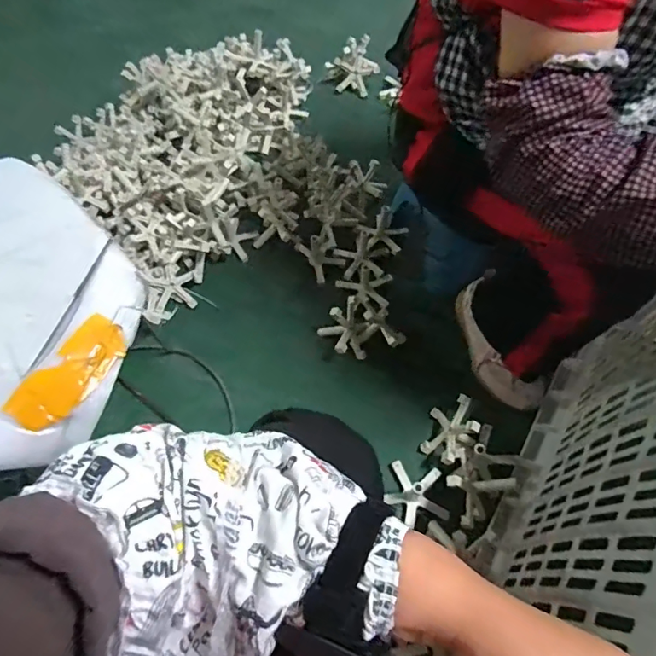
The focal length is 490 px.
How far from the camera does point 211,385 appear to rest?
89.1 centimetres

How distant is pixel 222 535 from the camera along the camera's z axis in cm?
28.0

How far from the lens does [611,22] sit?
16.42 inches

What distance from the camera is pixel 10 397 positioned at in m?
0.387

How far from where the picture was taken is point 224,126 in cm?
108.4

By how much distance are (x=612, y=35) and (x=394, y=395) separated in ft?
1.955

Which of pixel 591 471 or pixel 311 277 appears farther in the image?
pixel 311 277

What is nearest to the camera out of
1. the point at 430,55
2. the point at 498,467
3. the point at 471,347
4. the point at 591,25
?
the point at 591,25

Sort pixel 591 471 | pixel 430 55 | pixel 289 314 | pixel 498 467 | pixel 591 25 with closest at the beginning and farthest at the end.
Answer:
pixel 591 25, pixel 591 471, pixel 430 55, pixel 498 467, pixel 289 314

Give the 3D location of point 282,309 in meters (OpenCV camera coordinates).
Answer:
(-0.088, -0.037, 0.954)

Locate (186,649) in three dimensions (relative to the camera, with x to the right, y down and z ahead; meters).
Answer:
(-0.091, 0.207, 0.320)

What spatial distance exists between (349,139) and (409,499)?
2.672ft

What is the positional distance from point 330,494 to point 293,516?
29 mm

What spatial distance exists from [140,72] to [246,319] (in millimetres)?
671

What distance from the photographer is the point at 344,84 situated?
121.4cm

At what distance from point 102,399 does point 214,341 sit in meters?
0.521

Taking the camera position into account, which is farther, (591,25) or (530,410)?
(530,410)

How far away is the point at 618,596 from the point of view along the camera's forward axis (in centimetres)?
39.5

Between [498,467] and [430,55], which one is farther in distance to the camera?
[498,467]

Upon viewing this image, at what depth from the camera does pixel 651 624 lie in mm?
349

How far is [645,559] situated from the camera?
393 millimetres

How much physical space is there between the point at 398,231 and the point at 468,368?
32.3 cm

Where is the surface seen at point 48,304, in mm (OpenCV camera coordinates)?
(-241, -20, 423)
